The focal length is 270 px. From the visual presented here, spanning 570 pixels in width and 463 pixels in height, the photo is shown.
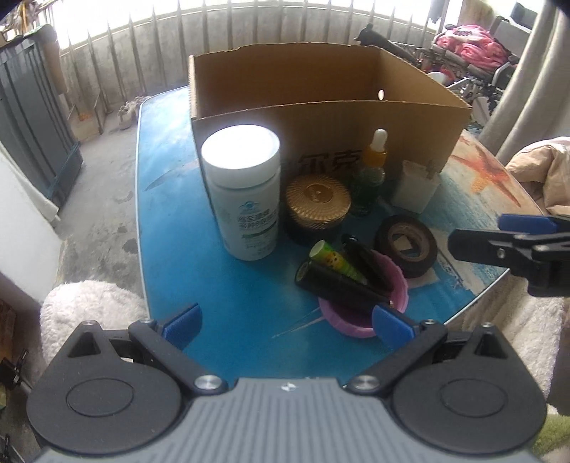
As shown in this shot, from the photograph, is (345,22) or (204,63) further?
(345,22)

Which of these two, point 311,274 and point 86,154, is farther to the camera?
point 86,154

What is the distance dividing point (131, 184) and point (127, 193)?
0.05 m

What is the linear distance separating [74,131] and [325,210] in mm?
1710

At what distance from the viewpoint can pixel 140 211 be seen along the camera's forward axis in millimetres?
259

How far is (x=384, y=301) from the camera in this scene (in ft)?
0.62

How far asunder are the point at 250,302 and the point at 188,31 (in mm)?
1678

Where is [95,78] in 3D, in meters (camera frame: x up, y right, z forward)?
(1.075, -1.258, 1.144)

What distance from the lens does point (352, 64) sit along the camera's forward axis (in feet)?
1.16

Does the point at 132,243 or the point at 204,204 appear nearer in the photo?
the point at 204,204

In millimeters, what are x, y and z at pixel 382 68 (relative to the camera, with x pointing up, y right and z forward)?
(287, 157, 348)

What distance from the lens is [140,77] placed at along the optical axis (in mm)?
1272

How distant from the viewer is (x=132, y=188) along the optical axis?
923 mm

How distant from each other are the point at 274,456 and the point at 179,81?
6.096 feet

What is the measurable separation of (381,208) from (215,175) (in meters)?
0.19

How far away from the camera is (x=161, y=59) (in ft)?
4.00

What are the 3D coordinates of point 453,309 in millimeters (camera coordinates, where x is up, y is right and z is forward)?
(-63, 157, 210)

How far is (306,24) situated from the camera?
1.21m

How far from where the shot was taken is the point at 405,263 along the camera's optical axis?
0.22 m

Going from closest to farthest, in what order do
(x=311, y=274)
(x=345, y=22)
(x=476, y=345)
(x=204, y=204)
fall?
(x=476, y=345)
(x=311, y=274)
(x=204, y=204)
(x=345, y=22)

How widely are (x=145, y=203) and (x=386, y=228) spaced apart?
25.7 centimetres

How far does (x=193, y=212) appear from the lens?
0.852 ft

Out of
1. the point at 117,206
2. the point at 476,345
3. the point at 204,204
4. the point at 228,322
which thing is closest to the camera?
the point at 476,345
